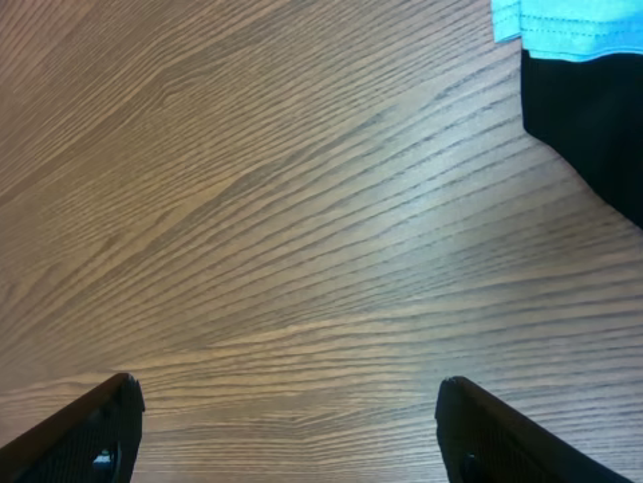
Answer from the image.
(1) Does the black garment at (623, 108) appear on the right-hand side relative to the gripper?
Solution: Yep.
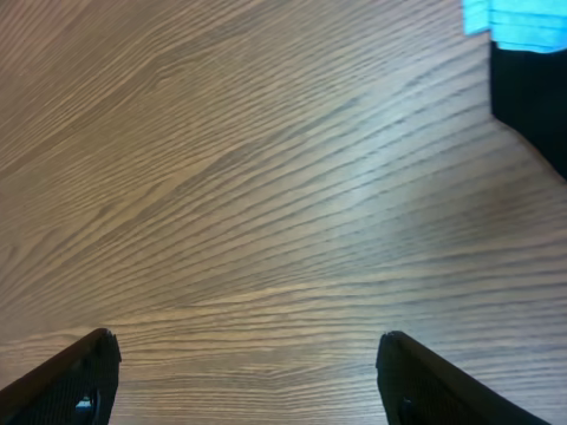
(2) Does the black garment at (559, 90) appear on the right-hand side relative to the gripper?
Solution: Yep.
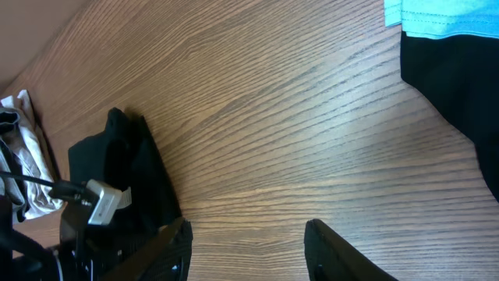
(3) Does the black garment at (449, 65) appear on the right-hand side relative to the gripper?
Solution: Yep.
